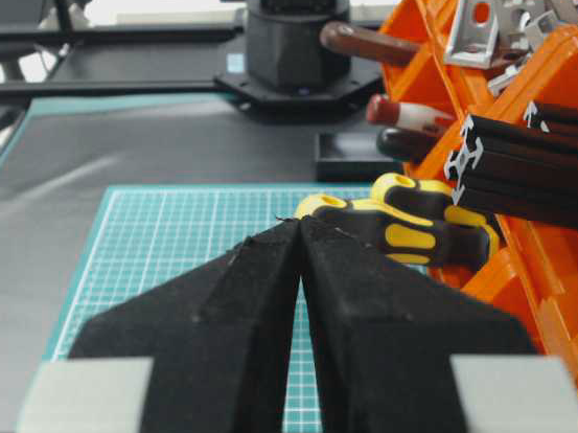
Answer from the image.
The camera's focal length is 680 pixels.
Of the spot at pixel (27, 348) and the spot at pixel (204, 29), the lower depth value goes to the spot at pixel (27, 348).
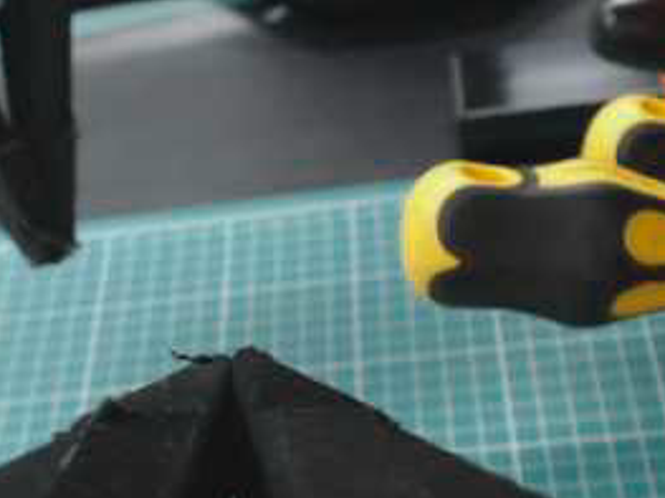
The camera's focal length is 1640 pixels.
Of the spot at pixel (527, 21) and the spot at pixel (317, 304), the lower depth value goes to the spot at pixel (317, 304).
